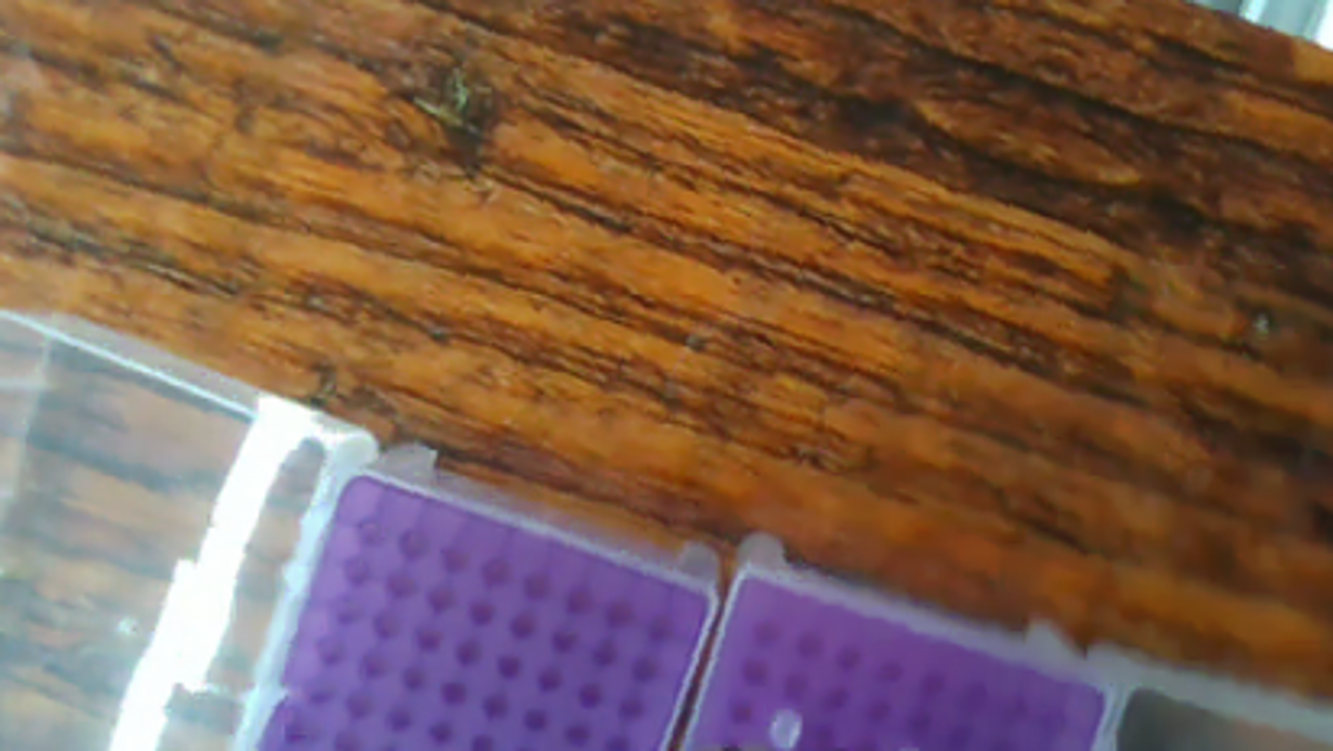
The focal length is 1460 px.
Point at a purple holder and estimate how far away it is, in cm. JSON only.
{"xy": [849, 671], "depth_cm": 32.0}
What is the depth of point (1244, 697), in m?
0.36
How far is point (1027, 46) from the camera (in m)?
0.35
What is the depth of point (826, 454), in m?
0.36
